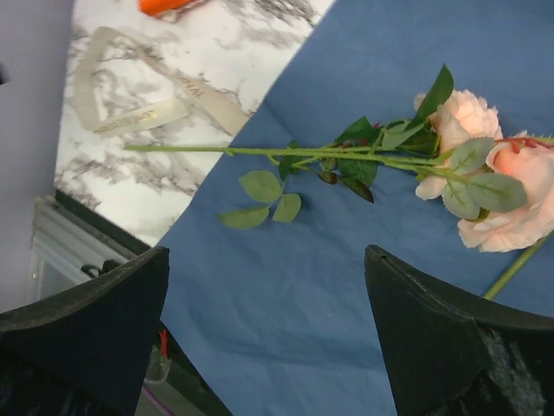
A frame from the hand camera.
1. To crop this photo so the pink rose at pixel (518, 229) is cut out but the beige printed ribbon at pixel (160, 113) stays in, which side should be trimmed: right or left?
[A] right [B] left
[A] right
2. If the beige printed ribbon at pixel (160, 113) were pushed straight toward the cream rose at pixel (464, 117), which way would it move from the camera's view, right or left?
[A] right [B] left
[A] right
3. If the beige printed ribbon at pixel (160, 113) were picked up and set down right beside the pink rose at pixel (518, 229), would it have moved mostly toward the camera or away from the camera?
[A] away from the camera [B] toward the camera
[B] toward the camera
4. If the camera fired its flash, would the pink rose at pixel (518, 229) catch less of that light than the beige printed ribbon at pixel (160, 113)?
[A] yes [B] no
[B] no
5. Seen from the wrist camera, should the robot steer its gripper right or left to approach the cream rose at pixel (464, 117)?
[A] right [B] left
[A] right
6. To centre the pink rose at pixel (518, 229) in the shot, which way should the camera pan, left or right?
[A] right [B] left
[A] right
